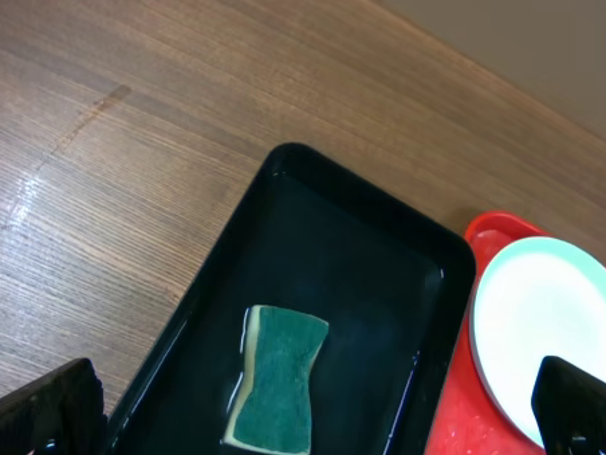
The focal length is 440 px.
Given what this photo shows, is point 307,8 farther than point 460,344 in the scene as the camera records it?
Yes

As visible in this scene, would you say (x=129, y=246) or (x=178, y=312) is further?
(x=129, y=246)

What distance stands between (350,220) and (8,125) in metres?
0.266

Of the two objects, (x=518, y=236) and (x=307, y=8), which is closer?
(x=518, y=236)

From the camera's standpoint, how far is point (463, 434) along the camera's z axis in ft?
1.084

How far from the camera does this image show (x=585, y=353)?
383 millimetres

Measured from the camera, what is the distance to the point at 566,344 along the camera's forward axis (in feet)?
1.251

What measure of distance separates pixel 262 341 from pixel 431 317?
14.6 cm

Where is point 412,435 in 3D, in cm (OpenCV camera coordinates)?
(7.7, 14.6, 30.2)

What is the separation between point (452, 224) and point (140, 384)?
0.289 metres

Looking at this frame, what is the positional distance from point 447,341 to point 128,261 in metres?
0.240

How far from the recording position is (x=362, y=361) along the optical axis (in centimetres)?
32.7

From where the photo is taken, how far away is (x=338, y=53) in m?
0.432

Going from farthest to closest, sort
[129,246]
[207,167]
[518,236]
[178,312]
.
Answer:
[518,236] → [207,167] → [129,246] → [178,312]

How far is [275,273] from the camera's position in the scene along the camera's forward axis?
333mm

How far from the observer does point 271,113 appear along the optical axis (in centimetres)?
38.6

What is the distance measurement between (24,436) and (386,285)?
30.4cm

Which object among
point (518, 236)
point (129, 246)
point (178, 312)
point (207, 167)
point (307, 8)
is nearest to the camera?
point (178, 312)

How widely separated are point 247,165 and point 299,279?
10.4 cm

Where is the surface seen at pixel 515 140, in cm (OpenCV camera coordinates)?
(22.9, -9.4, 45.9)

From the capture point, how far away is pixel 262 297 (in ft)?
1.062

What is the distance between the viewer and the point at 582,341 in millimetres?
387

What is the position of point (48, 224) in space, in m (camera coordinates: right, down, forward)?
(-0.175, -0.002, 0.305)
